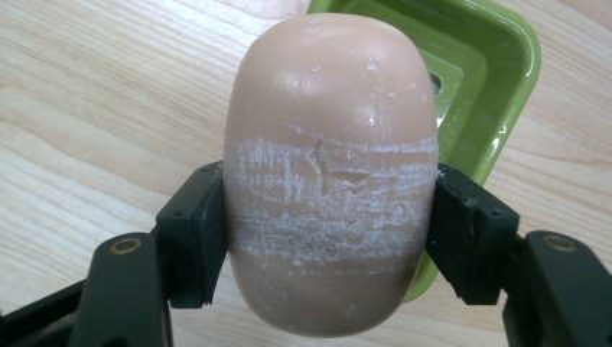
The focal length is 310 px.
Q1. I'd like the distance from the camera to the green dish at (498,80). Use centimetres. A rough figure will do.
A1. 14 cm

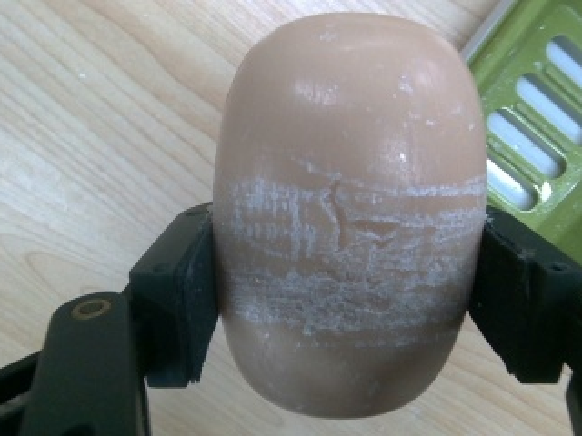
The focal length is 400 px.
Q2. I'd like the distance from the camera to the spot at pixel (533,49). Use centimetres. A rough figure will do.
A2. 15 cm

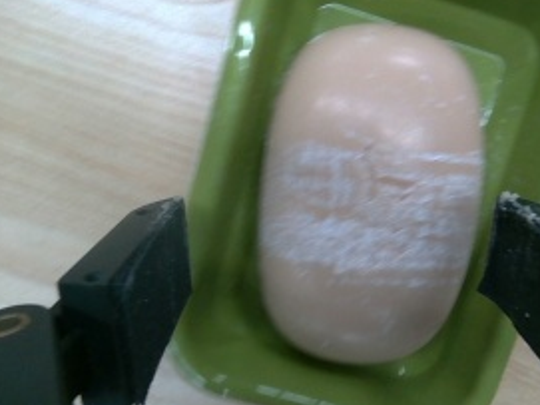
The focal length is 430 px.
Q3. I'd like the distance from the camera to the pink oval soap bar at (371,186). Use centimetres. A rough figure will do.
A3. 10 cm

